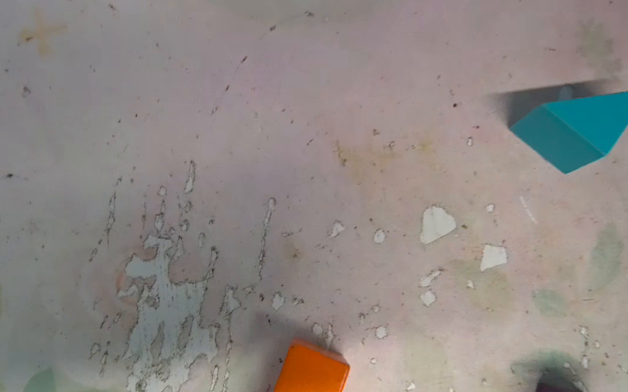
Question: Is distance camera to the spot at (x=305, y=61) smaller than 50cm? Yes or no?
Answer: Yes.

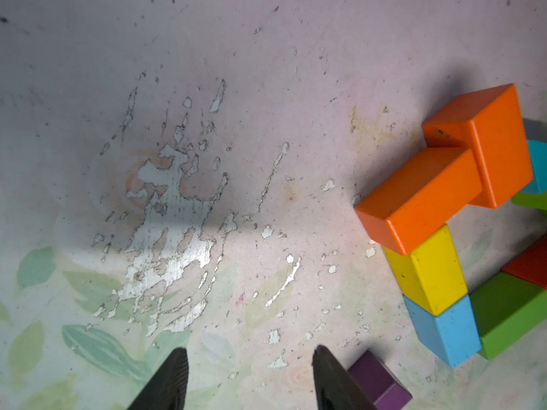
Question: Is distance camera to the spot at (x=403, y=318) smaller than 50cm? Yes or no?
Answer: Yes.

